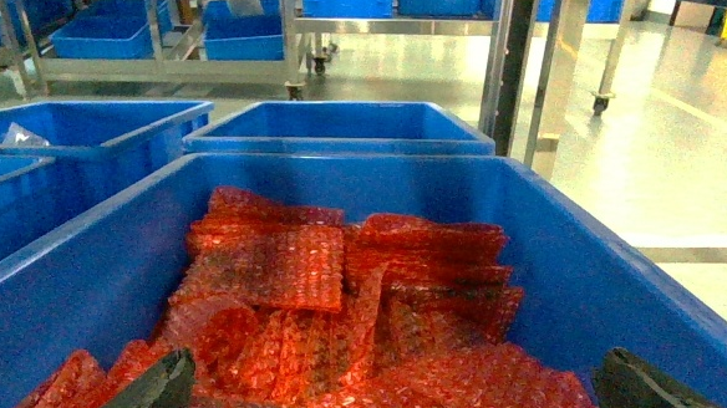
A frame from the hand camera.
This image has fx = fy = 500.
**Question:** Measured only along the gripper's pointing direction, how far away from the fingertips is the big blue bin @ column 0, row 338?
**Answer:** 109 mm

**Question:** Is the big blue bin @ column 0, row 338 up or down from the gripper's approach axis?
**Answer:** down

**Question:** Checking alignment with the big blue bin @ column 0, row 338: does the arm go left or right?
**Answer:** left

